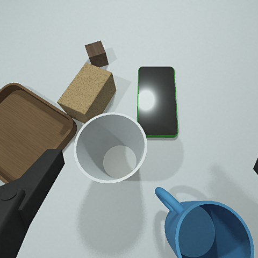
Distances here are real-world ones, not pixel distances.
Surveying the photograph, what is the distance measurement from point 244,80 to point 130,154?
26.8cm

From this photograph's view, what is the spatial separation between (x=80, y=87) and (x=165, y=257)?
28.3cm

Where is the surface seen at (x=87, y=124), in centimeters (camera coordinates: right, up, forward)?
(-5.2, 0.6, 23.2)

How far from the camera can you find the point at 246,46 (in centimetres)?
38.1

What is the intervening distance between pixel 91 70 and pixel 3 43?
0.26 metres

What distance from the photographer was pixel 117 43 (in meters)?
0.41

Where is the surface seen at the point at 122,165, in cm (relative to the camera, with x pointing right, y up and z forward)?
(-1.0, -5.9, 30.2)

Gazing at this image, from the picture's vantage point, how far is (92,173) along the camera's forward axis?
225 mm

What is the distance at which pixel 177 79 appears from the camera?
0.36 m

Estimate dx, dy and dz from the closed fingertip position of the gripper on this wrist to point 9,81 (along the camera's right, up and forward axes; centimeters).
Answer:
(-25.8, 11.3, 29.8)

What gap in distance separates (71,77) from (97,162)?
0.645 feet

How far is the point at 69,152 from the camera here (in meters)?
0.32

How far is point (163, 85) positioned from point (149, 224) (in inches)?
9.45

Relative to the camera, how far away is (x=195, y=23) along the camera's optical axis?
415 millimetres

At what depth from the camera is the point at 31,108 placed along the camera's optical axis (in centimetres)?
35.6

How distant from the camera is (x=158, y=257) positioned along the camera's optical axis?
10.02 inches

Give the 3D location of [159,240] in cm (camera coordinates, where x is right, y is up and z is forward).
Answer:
(4.4, -16.0, 26.2)

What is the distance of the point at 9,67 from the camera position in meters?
0.40

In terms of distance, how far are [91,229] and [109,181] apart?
4.71 inches

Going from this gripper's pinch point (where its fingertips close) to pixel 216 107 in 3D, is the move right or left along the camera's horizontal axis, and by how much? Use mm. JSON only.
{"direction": "right", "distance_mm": 147}

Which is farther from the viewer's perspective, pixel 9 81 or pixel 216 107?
pixel 9 81
